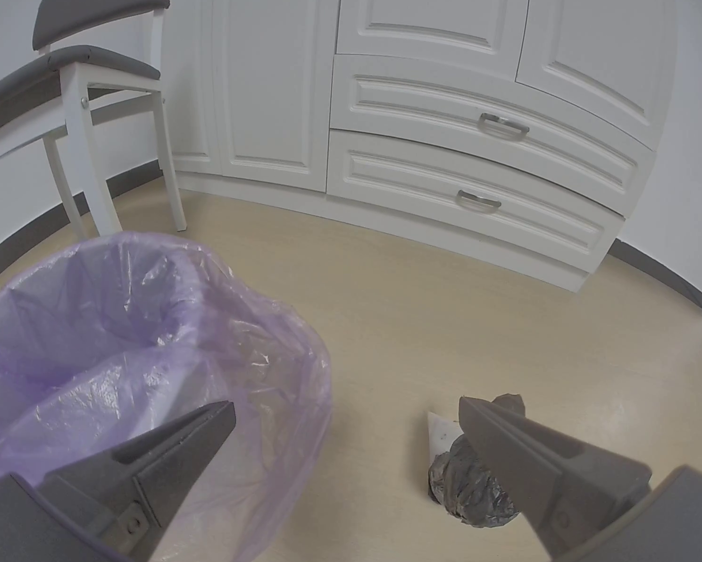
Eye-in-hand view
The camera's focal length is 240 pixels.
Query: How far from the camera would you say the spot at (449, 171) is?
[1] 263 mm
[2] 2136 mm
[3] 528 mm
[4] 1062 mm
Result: [3]
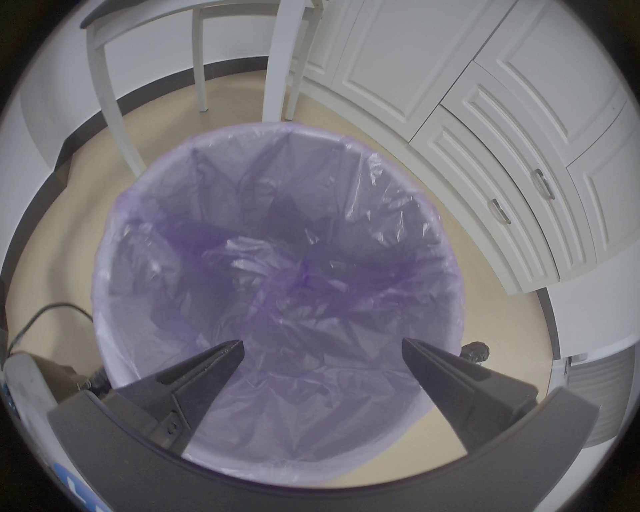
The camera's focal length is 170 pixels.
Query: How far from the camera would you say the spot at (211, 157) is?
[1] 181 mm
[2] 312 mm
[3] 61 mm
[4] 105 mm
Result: [4]
